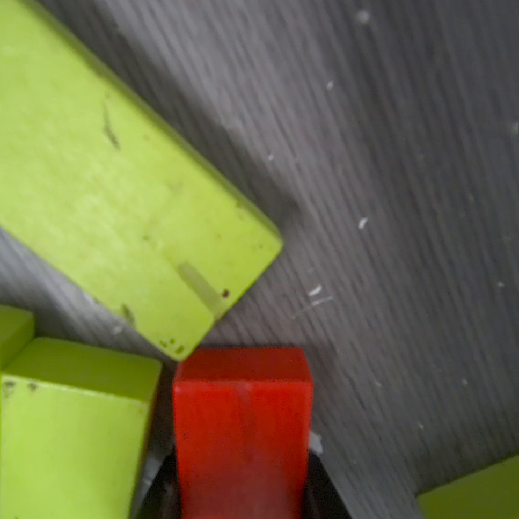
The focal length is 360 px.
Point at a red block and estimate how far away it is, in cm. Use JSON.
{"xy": [241, 404], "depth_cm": 7.2}
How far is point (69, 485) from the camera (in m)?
0.079
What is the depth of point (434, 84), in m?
0.067
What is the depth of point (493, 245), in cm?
7.7
